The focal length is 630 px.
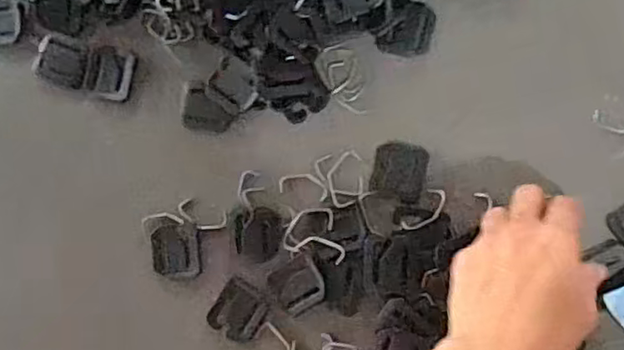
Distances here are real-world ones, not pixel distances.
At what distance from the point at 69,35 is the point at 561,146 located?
1.170ft

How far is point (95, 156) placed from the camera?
46.7cm

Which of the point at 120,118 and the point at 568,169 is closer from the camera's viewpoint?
the point at 568,169

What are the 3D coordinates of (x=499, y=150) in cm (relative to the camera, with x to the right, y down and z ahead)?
(12.5, -1.6, 42.5)

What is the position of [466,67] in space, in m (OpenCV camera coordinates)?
(0.105, -0.073, 0.432)

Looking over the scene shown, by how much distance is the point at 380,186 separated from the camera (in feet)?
1.413

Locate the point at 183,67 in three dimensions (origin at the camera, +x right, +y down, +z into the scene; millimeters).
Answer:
(-92, -76, 453)

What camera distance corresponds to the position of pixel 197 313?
440mm

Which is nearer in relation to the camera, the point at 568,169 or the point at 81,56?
the point at 568,169

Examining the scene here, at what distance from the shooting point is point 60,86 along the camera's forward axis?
468mm

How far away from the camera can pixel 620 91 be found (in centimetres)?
41.8

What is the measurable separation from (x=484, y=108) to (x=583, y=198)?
0.087 meters

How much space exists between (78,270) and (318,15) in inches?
9.83

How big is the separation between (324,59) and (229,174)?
0.104 meters

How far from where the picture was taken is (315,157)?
1.439 ft

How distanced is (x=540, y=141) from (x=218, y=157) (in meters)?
0.220

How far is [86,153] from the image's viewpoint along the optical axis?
1.537ft

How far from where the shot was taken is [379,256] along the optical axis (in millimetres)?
422

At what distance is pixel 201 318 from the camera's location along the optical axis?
1.442 feet

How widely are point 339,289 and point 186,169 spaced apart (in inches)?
5.43
